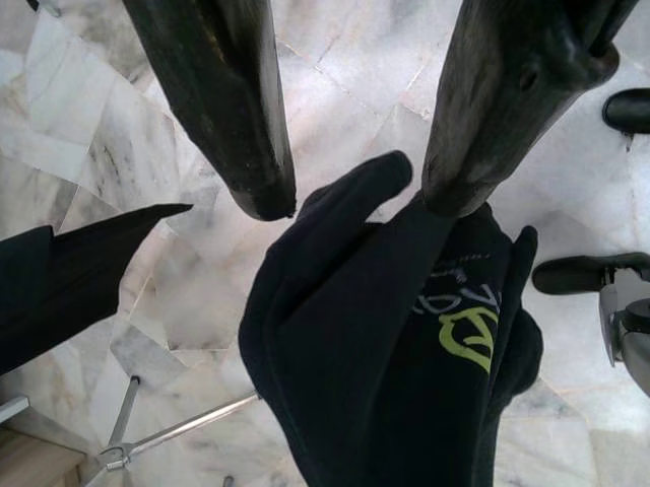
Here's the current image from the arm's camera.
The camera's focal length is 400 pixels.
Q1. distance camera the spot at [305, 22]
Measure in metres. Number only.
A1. 0.829

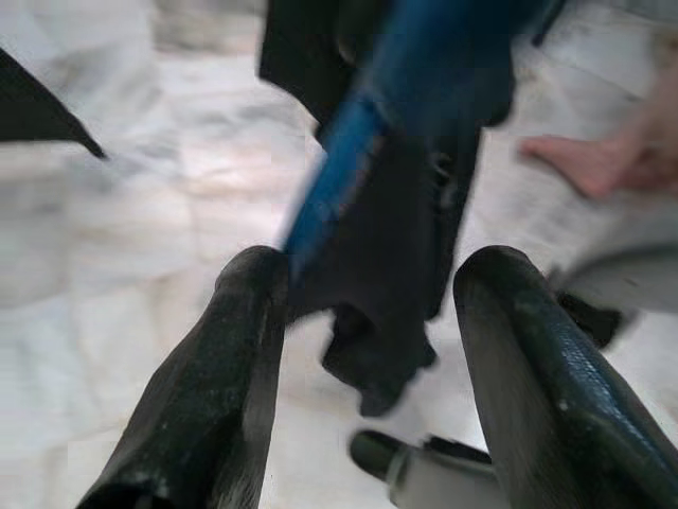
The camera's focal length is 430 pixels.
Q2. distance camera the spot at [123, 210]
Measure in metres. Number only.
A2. 0.907

